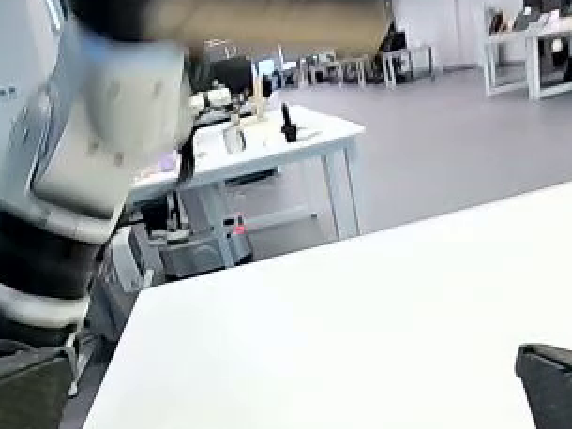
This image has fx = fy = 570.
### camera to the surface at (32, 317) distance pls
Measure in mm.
310 mm

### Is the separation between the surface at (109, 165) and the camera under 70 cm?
Yes

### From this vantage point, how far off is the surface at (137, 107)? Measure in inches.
10.9 in

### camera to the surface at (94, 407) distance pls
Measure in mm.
516 mm

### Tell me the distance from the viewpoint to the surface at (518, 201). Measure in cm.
82.9 cm

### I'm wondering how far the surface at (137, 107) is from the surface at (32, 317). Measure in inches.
5.1 in

